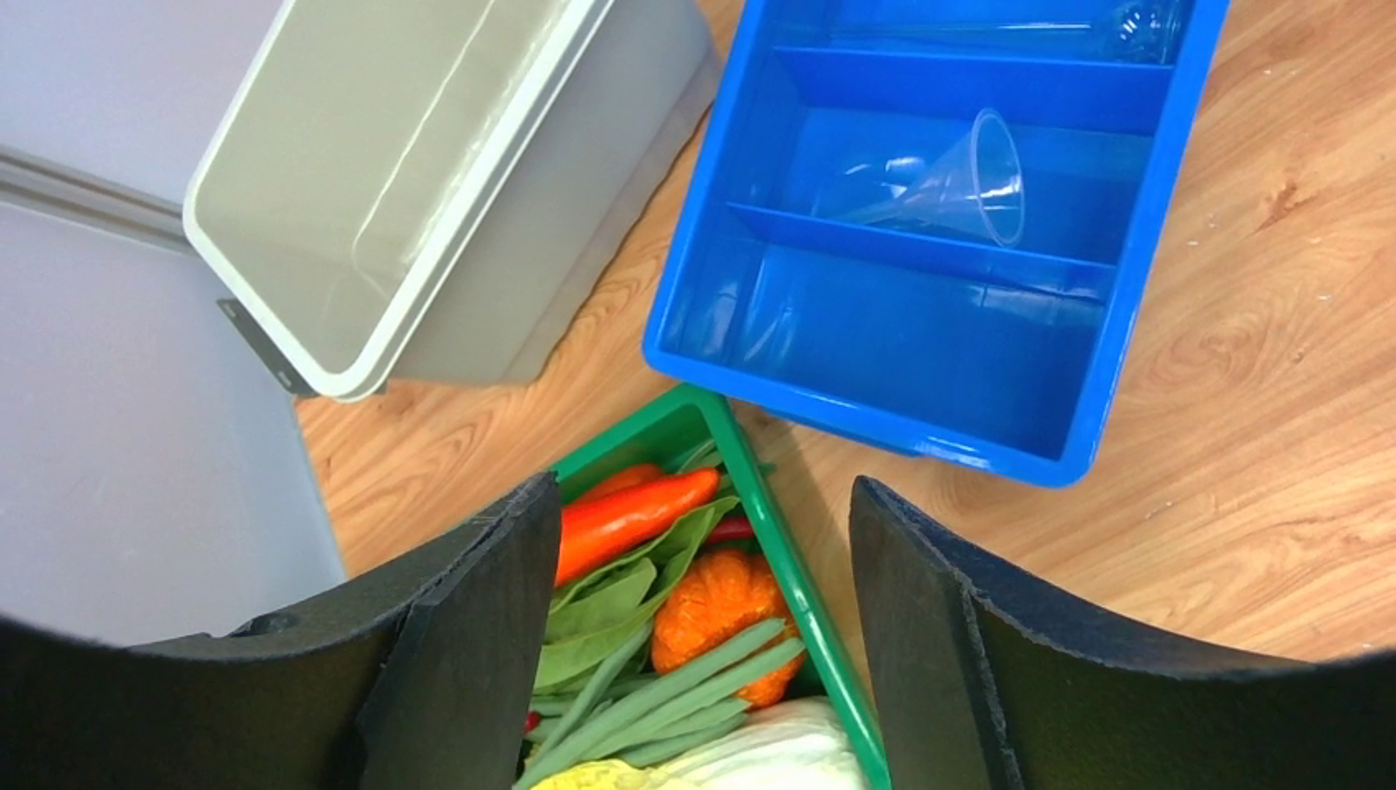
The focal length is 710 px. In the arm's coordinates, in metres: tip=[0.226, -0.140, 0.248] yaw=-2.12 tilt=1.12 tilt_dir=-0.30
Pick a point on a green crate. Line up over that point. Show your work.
Green crate: pixel (774, 535)
Where the gripper would land: (916, 510)
Gap right in the image ≈ -0.052 m
Gap up in the image ≈ -0.012 m
Image right, in the arm's axes = (cos(yaw), sin(yaw)) = (cos(-2.12), sin(-2.12)) = (-0.522, -0.853)
Image up, in the arm's axes = (-sin(yaw), cos(yaw)) = (0.853, -0.522)
Move = gap right · image right + gap up · image up = -0.052 · (-0.522, -0.853) + (-0.012) · (0.853, -0.522) = (0.017, 0.051) m
Goal = tip + move = (0.226, -0.140) + (0.017, 0.051) = (0.243, -0.089) m
Distance to move = √(0.017² + 0.051²) = 0.054 m
Lined up to begin with (within 0.02 m)? 0.054 ≥ 0.02, so no
